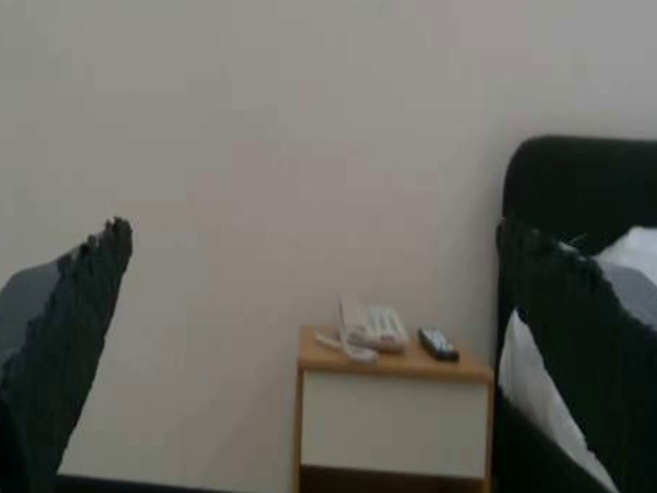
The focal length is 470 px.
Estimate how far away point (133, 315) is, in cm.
130.7
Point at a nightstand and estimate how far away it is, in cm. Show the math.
Pixel: (391, 432)
Endpoints: (295, 432), (490, 439)
Apparent size = sqrt((490 - 295)^2 + (439 - 432)^2) = 195 px
Actual size ≈ 38.2 cm
Distance from the camera = focal length * actual size / apparent size = 470 * 38.2 / 195 = 92.1 cm
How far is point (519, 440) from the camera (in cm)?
106.7
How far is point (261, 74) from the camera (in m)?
1.26
